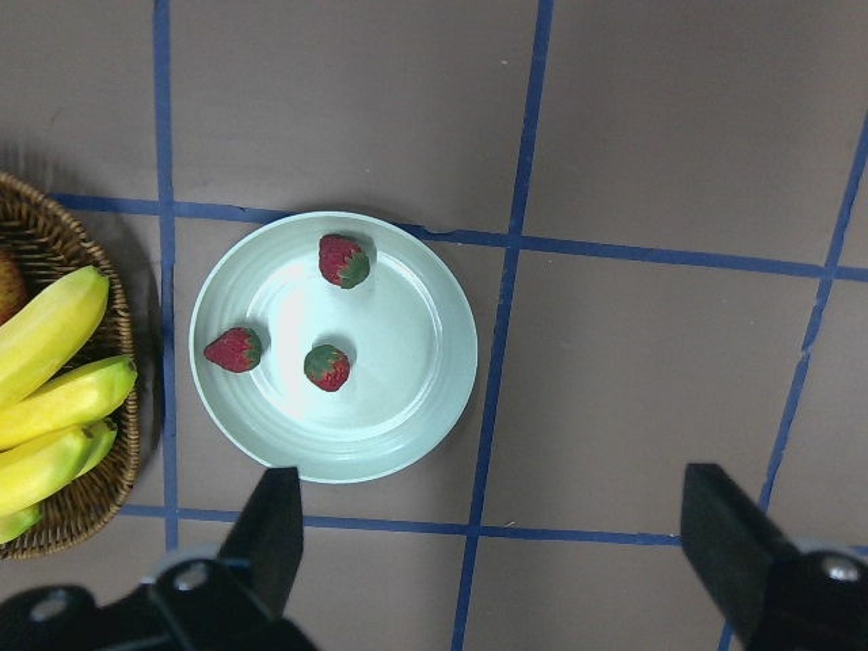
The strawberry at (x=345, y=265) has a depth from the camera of 0.413m.
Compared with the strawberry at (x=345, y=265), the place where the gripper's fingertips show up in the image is lower.
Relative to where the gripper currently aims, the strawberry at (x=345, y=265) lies 0.082m to the left and 0.023m up.
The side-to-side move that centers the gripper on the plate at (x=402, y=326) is 0.049m to the left.
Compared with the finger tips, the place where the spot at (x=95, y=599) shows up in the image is lower.
